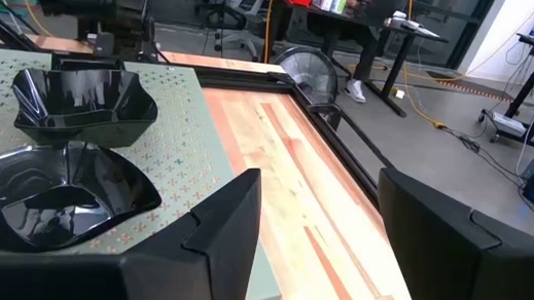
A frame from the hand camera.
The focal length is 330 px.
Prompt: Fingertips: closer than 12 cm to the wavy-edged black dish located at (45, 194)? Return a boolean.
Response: False

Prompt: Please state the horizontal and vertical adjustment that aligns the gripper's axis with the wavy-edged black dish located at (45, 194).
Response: 16.1 cm to the left, 5.5 cm down

